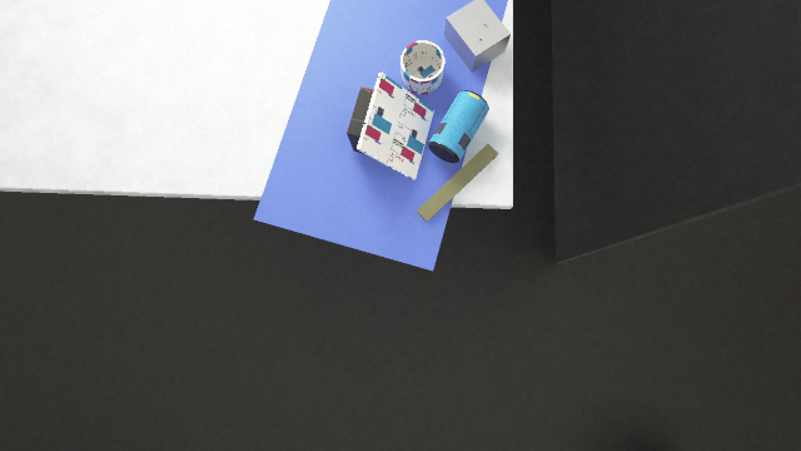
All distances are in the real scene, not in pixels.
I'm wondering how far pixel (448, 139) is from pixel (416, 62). roughly 7.9 inches
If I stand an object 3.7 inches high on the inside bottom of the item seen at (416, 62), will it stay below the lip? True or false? false
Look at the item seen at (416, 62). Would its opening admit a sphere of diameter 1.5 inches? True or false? true
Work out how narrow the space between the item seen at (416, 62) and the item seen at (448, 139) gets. roughly 1.8 inches
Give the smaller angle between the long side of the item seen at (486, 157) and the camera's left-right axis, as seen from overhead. roughly 44°
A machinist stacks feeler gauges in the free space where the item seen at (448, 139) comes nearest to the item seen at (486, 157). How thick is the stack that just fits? roughly 0.6 inches
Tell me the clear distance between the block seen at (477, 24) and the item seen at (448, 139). roughly 2.5 inches
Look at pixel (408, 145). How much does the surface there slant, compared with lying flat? roughly 46°
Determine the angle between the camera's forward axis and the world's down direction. roughly 10°
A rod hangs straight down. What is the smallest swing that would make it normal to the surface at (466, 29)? roughly 1°
